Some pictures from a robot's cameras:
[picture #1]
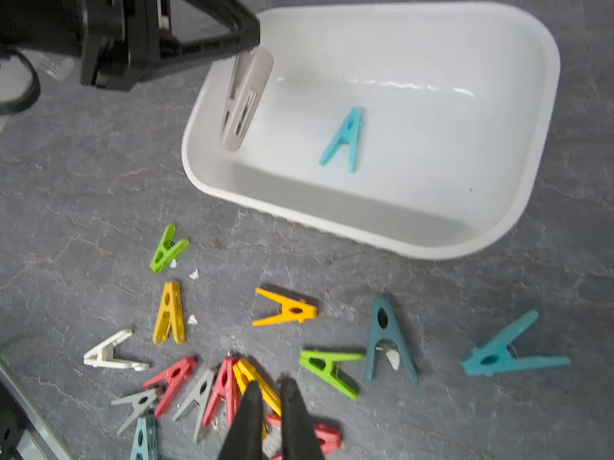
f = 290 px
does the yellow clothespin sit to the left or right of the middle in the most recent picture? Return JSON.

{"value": "left"}

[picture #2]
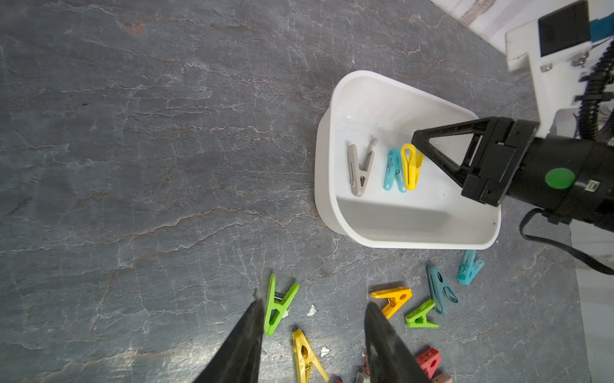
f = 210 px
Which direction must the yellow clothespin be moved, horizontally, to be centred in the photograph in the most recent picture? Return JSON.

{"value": "left"}

